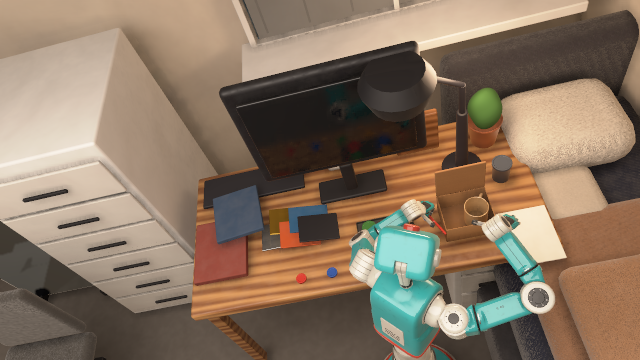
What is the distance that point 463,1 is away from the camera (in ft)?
7.12

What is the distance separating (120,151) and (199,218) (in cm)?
47.0

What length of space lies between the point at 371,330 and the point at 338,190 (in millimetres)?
840

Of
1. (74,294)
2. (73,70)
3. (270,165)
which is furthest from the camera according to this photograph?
(74,294)

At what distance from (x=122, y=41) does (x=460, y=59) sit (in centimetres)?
141.2

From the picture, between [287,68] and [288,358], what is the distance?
1.42m

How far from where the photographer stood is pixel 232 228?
2.04 metres

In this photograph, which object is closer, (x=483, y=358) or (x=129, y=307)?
(x=483, y=358)

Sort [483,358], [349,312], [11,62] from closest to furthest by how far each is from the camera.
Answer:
[11,62], [483,358], [349,312]

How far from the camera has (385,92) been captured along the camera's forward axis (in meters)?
1.43

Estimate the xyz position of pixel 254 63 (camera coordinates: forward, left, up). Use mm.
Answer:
(2246, 293, 521)

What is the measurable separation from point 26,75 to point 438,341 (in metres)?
2.16

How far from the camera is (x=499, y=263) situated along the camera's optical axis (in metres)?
1.81

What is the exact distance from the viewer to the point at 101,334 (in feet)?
9.28

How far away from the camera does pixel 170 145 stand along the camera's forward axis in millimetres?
2347

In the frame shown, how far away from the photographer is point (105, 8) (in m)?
2.19

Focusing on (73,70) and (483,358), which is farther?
(483,358)

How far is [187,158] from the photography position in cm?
252.2

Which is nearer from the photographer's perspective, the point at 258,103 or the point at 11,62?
the point at 258,103

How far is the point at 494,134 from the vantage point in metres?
1.99

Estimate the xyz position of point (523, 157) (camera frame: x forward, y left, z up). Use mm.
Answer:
(1969, -798, 88)

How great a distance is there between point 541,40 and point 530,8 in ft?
0.45

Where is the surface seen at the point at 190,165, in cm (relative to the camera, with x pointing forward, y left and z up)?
(254.1, 65.6, 7.3)
